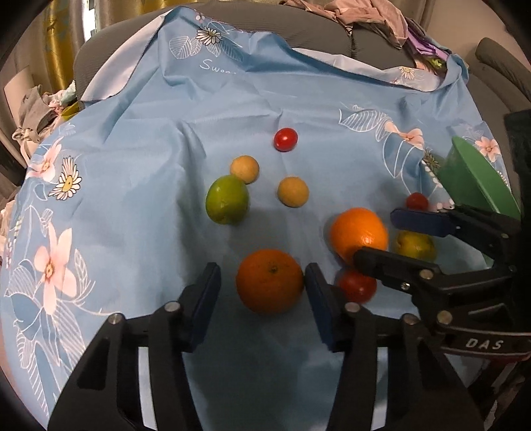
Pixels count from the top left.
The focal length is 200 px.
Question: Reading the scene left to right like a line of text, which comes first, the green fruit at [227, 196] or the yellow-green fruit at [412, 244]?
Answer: the green fruit

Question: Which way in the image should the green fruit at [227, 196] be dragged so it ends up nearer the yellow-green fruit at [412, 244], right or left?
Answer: right

